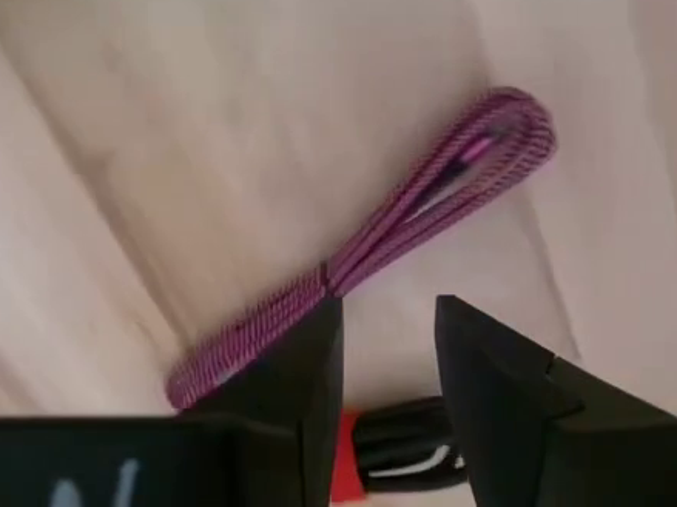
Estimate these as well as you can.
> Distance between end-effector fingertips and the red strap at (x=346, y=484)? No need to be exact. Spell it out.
ten centimetres
